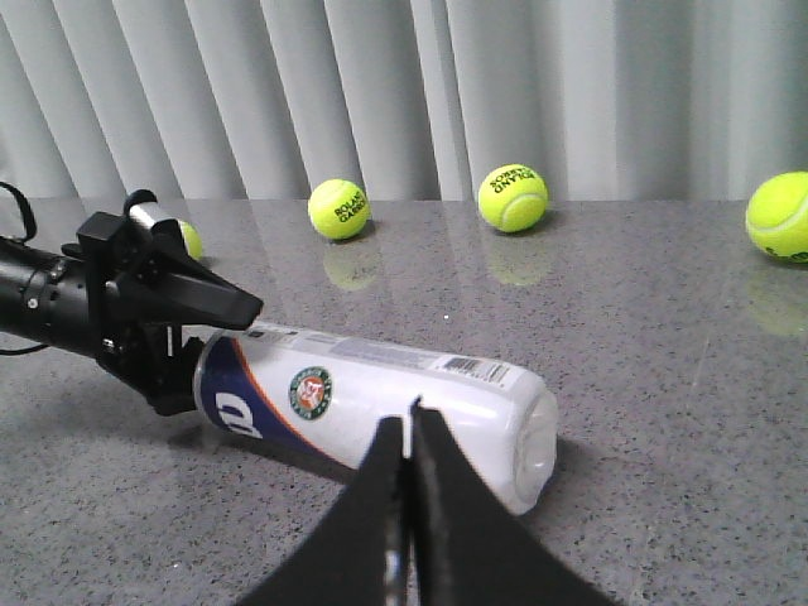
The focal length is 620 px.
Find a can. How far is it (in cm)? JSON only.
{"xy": [480, 409], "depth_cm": 28.5}
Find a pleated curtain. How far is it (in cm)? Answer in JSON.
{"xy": [417, 90], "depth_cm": 72.9}
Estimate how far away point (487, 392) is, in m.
0.292
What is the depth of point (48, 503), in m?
0.393
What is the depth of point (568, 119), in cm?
66.0
